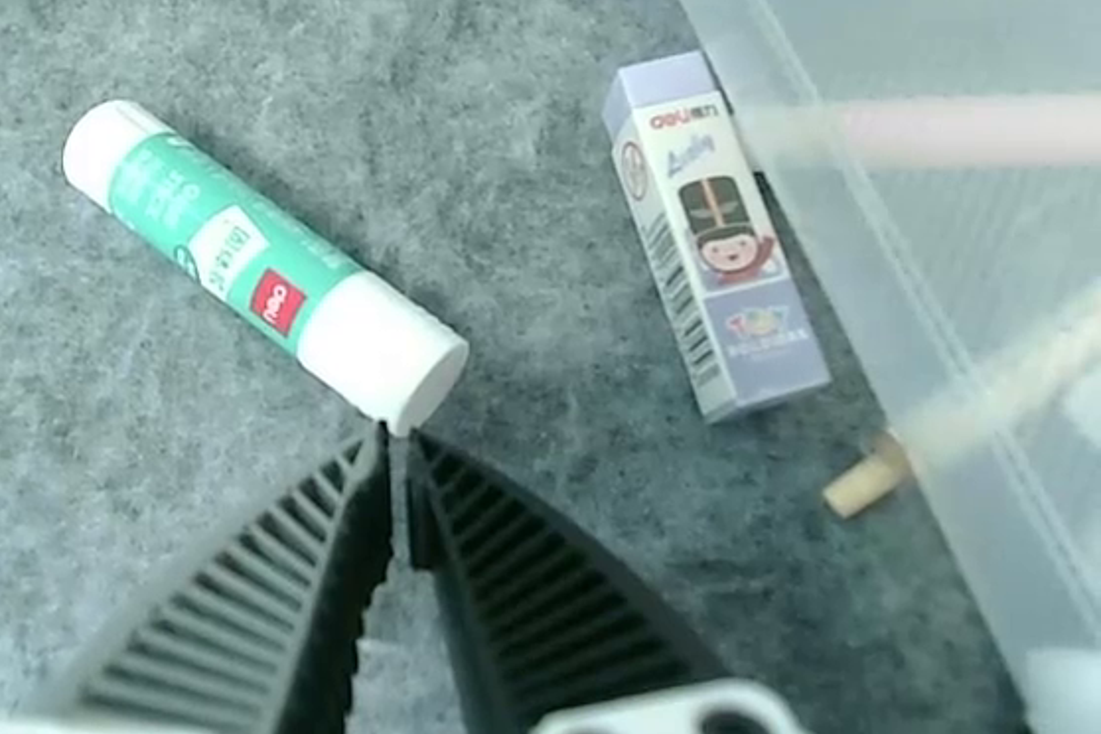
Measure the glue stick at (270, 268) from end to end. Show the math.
True span ≈ 9.0 cm
Opposite edges: (77, 123), (443, 398)
Span in the image = √((443 - 77)² + (398 - 123)²) = 458 px
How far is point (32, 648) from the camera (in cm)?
16.2
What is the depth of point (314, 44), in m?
0.19
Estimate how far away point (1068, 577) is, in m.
0.12
